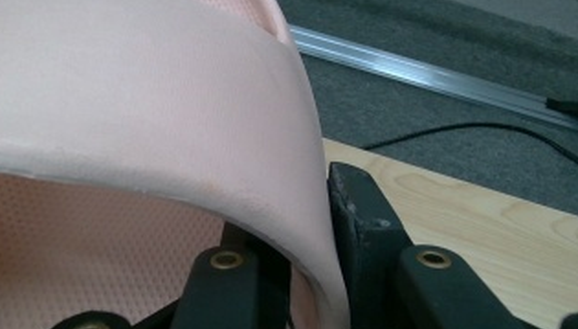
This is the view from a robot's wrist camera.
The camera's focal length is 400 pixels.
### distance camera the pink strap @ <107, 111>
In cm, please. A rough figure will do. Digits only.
6

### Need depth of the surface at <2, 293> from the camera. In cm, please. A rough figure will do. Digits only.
12

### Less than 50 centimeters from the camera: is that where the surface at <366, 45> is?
No

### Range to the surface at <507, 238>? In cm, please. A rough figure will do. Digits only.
33

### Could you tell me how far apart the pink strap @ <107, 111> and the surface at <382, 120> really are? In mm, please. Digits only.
1127

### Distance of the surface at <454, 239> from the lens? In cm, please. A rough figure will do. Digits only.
33

